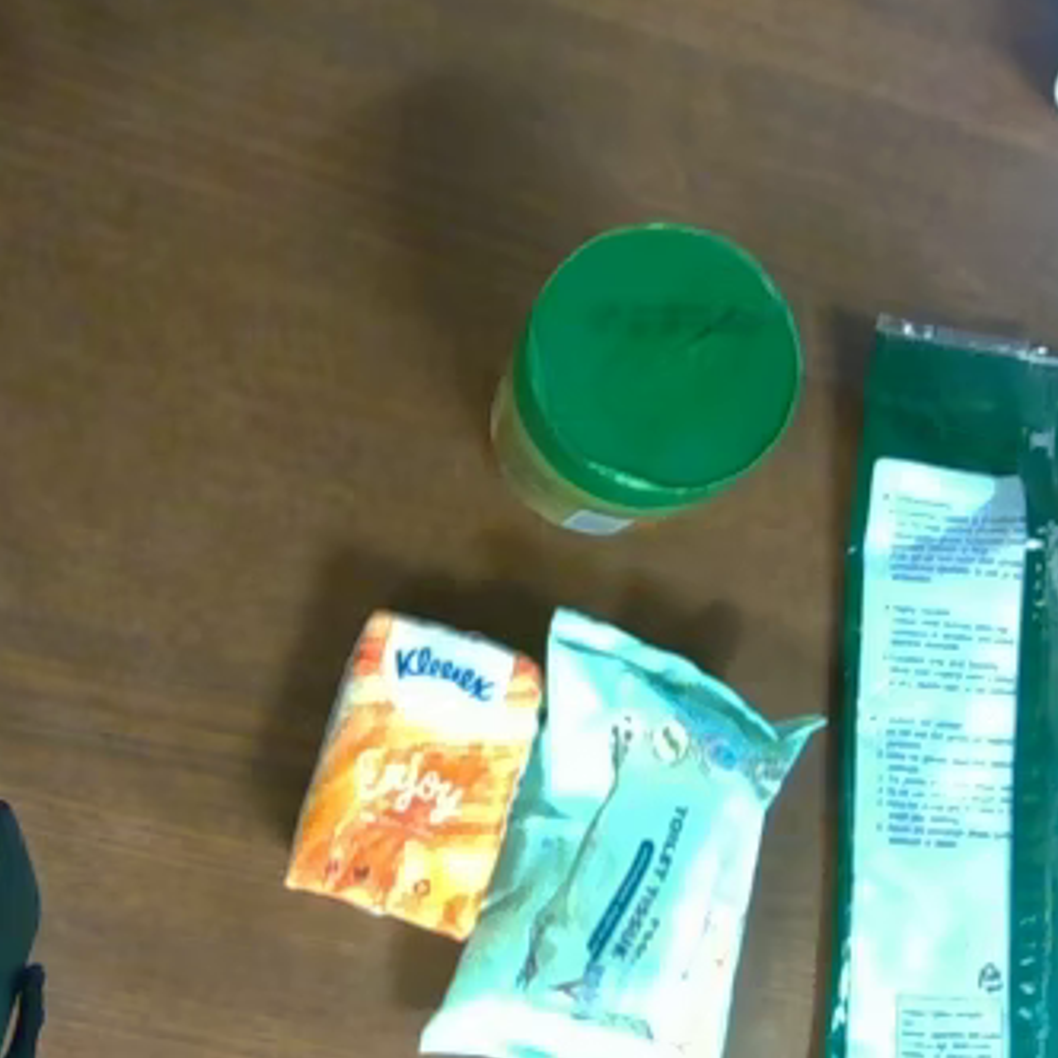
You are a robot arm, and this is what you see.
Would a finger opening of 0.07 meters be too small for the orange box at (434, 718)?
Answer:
no
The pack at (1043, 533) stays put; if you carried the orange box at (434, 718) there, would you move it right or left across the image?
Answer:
right
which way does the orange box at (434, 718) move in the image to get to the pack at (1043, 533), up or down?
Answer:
up
